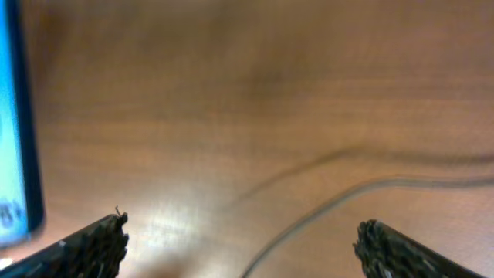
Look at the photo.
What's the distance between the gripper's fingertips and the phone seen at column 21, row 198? 10.0 cm
